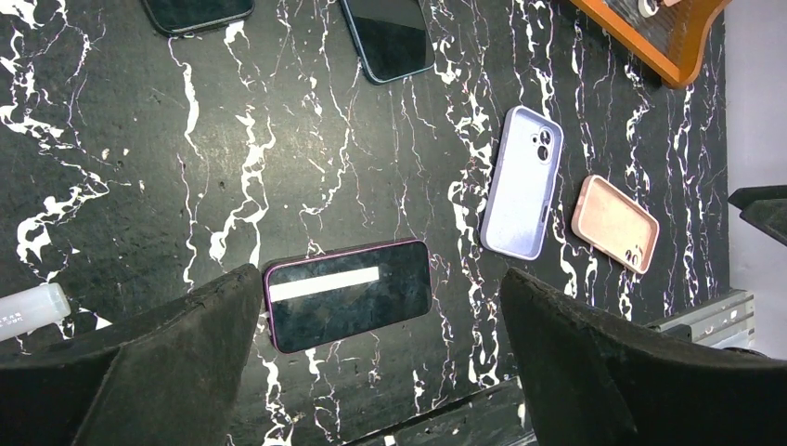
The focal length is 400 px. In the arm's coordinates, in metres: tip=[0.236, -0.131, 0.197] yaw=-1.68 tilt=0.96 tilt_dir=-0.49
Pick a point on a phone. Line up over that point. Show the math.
Phone: pixel (348, 295)
Where the gripper would land: (272, 247)
Offset right in the picture ≈ 0.059 m
Offset up in the picture ≈ -0.040 m
Picture right, in the arm's axes = (cos(yaw), sin(yaw)) = (cos(-1.68), sin(-1.68)) = (-0.109, -0.994)
Picture up, in the arm's axes = (-sin(yaw), cos(yaw)) = (0.994, -0.109)
Move = offset right × picture right + offset up × picture up = 0.059 × (-0.109, -0.994) + (-0.040) × (0.994, -0.109) = (-0.046, -0.054) m
Target = tip + move = (0.236, -0.131) + (-0.046, -0.054) = (0.190, -0.185) m
Distance to move = √((-0.046)² + (-0.054)²) = 0.071 m
Already lined up (within 0.02 m)? 0.071 ≥ 0.02, so no
